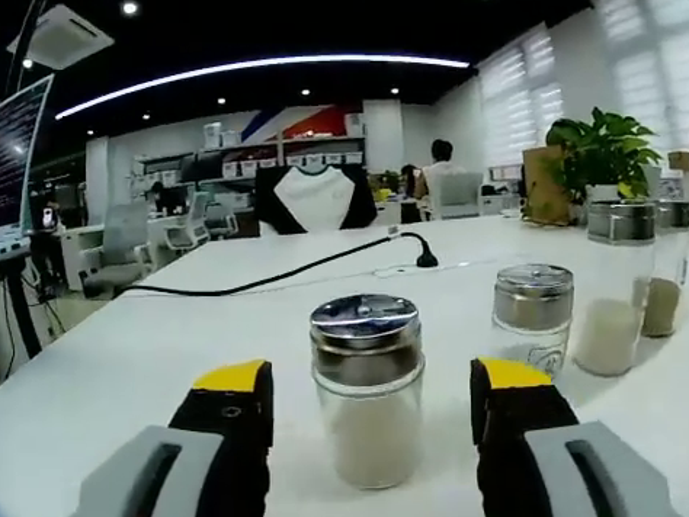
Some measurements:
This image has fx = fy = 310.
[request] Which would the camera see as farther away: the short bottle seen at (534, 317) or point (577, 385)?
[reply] Point (577, 385) is farther.
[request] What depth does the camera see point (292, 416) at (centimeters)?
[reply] Point (292, 416) sits about 17.7cm away.
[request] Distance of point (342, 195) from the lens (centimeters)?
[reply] That's 116.9cm.
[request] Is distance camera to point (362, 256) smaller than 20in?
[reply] no
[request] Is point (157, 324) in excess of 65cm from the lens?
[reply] no
